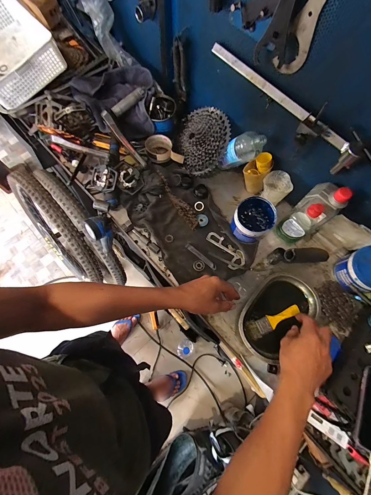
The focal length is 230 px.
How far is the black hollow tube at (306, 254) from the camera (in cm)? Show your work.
Edge pixels: (283, 255), (329, 255)
True size ≈ 11.8 cm
Apparent size = 329 - 283 = 46 px
Distance = focal length * true size / apparent size = 230 * 11.8 / 46 = 59.0 cm
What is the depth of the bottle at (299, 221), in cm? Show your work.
Edge pixels: (277, 236), (323, 205)
True size ≈ 14.3 cm
Apparent size = sqrt((323 - 277)^2 + (236 - 205)^2) = 55 px
Distance = focal length * true size / apparent size = 230 * 14.3 / 55 = 59.8 cm
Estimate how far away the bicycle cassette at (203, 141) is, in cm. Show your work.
Edge pixels: (203, 106), (203, 175)
True size ≈ 20.1 cm
Apparent size = 175 - 106 = 69 px
Distance = focal length * true size / apparent size = 230 * 20.1 / 69 = 67.0 cm
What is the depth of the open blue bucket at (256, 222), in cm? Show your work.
Edge pixels: (234, 236), (269, 201)
True size ≈ 13.2 cm
Apparent size = sqrt((269 - 234)^2 + (236 - 201)^2) = 49 px
Distance = focal length * true size / apparent size = 230 * 13.2 / 49 = 62.0 cm
